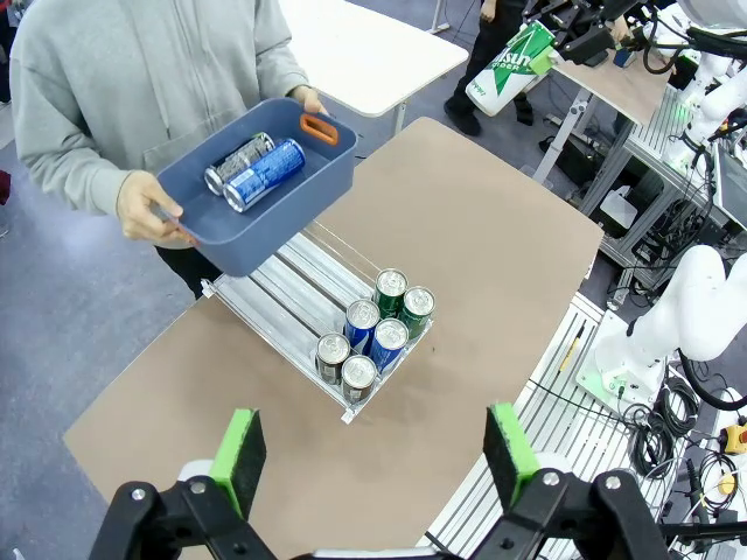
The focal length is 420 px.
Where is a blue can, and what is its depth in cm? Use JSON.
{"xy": [284, 162], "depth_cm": 63.0}
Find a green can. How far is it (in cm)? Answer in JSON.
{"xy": [418, 298], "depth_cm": 66.9}
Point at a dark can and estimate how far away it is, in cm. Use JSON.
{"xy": [239, 160], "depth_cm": 61.6}
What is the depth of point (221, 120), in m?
0.674
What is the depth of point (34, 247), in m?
1.718
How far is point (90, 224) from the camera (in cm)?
183.4
